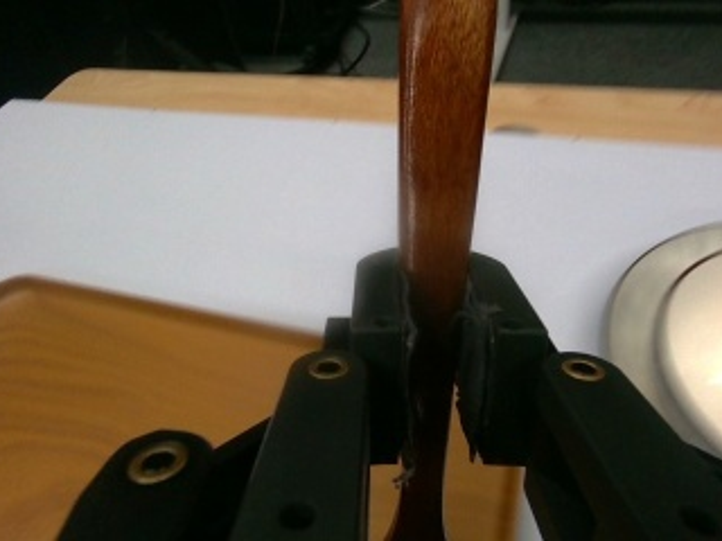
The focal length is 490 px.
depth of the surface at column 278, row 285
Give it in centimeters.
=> 33.3 centimeters
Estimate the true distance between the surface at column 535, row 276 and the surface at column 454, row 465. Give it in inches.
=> 5.1 inches
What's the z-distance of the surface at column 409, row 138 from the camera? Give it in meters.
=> 0.075 meters
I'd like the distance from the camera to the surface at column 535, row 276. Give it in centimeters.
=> 30.3 centimeters
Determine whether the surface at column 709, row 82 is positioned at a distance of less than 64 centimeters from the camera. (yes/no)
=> no
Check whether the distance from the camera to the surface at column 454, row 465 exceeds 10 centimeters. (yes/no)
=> yes
